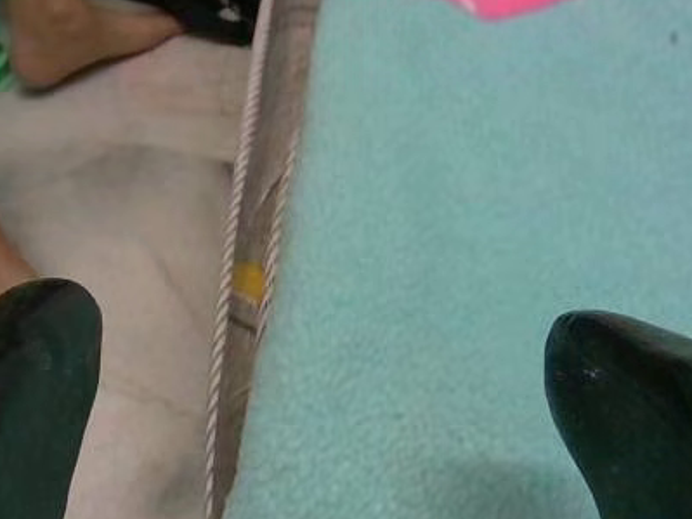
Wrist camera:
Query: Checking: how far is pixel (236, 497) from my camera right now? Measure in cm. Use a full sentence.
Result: Pixel (236, 497) lies at roughly 14.5 cm from the camera.
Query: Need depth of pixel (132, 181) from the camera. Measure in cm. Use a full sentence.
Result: Pixel (132, 181) is at a depth of 81.0 cm.
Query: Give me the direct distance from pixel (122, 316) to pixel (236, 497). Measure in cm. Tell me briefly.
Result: Straight-line distance, pixel (122, 316) to pixel (236, 497): 59.5 cm.
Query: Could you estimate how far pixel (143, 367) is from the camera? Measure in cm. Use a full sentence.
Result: In this image, the depth of pixel (143, 367) is roughly 66.8 cm.
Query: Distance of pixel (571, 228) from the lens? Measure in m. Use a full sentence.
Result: Pixel (571, 228) is at a depth of 0.189 m.
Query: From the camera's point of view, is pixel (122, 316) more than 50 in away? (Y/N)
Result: N
